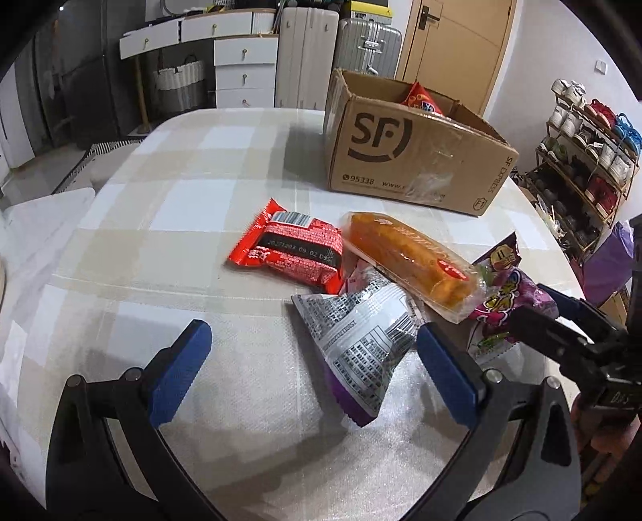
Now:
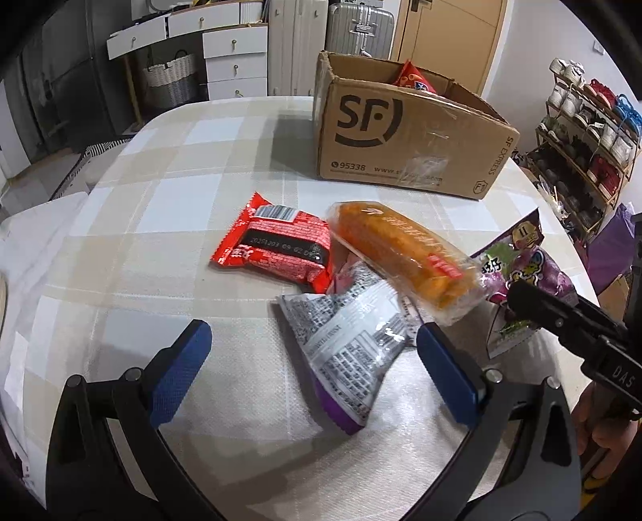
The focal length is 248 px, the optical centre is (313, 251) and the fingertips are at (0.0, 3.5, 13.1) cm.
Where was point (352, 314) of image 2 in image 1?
[366, 311]
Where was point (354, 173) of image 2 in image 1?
[364, 186]
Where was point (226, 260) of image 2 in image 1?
[243, 260]
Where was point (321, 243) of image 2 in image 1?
[334, 248]
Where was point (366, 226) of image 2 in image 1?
[378, 234]
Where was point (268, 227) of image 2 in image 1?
[285, 231]
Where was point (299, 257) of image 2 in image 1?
[315, 260]
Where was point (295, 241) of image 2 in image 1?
[311, 245]
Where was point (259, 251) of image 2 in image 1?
[276, 253]
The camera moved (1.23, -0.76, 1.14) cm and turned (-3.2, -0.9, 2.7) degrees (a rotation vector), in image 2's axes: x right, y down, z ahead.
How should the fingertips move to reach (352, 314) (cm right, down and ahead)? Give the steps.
In image 1: (366, 311)
Lens distortion: small
Corrected for the turn = (366, 311) rotated by (3.2, 0.9, -2.7) degrees = (372, 294)
Parallax in x = 372 - 352 = 20 px
Pixels from centre = 372 - 313 = 59 px
Depth = (focal length * move right - pixels from centre * move ahead) / parallax = (248 * 1.23 - 59 * 1.14) / 20 = (305.04 - 67.26) / 20 = 237.78 / 20 = 11.9 cm
Right of the camera = (x - centre x) * depth / focal length = (352 - 313) * 11.9 / 248 = 1.9 cm
Down from the camera = (y - centre y) * depth / focal length = (314 - 251) * 11.9 / 248 = 3.0 cm
Offset = (right, down, depth) - fingertips = (1.9, 3.0, 11.9) - (0.0, 3.5, 13.1) = (1.9, -0.5, -1.2) cm
Between the fingers? yes
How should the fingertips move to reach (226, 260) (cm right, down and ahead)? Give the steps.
In image 1: (243, 260)
Lens distortion: too large to triangulate
Depth by eye ≈ 17.2 cm
Right of the camera ≈ -6.3 cm
Down from the camera ≈ 0.6 cm
Offset = (right, down, depth) - fingertips = (-6.3, 0.6, 17.2) - (0.0, 3.5, 13.1) = (-6.3, -2.9, 4.1) cm
Between the fingers? no
